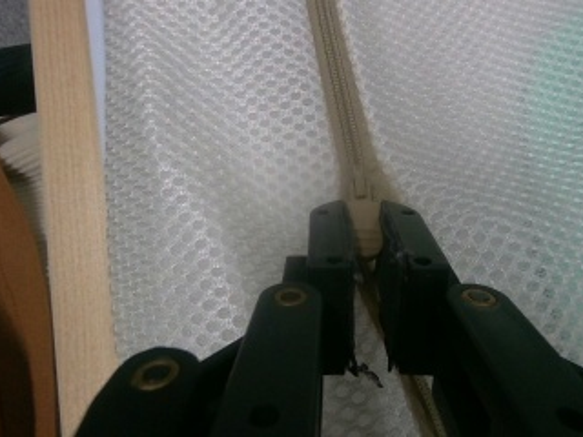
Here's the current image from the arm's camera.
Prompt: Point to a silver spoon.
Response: I can't see the silver spoon here.

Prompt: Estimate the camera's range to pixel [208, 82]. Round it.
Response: Seen from the camera, pixel [208, 82] lies at a depth of 14 cm.

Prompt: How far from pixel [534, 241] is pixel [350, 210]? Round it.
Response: Taking depth into account, pixel [350, 210] and pixel [534, 241] are 7 cm apart.

